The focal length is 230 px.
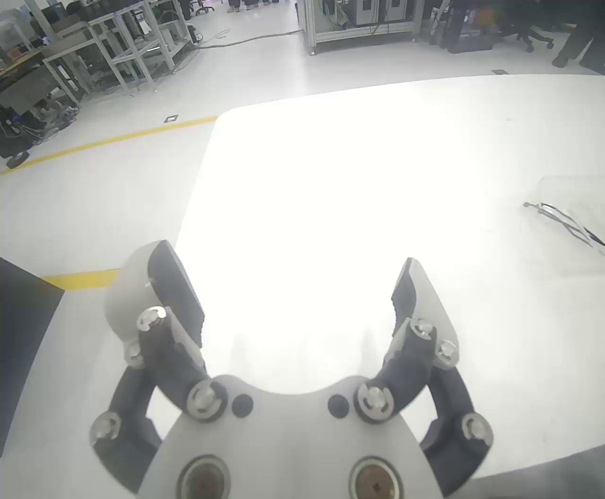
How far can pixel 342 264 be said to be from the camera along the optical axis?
24.0 cm

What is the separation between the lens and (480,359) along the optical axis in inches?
6.84

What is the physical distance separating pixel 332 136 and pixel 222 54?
3.71 meters

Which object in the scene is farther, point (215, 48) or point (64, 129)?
point (215, 48)

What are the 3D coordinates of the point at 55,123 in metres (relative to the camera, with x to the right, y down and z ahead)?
(-2.940, -1.566, 2.518)

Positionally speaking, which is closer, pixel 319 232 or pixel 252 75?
pixel 319 232

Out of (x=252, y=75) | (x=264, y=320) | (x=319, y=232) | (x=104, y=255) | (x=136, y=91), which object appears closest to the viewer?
(x=264, y=320)

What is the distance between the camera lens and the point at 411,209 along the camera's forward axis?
0.885ft

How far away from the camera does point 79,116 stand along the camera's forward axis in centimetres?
266.6

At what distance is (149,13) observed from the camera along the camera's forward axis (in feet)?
7.27

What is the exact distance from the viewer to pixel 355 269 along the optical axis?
235 millimetres

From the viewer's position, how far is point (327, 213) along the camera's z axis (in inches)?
11.13

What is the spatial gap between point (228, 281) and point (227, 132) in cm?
31.4

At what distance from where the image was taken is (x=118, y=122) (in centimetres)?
228.0

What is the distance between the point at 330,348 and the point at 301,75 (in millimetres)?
2688

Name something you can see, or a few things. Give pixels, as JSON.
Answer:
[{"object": "clear plastic wrapper", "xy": [567, 189]}]

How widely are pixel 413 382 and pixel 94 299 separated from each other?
155.7 centimetres

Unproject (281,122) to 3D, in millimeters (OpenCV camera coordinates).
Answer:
(-22, -240, 418)
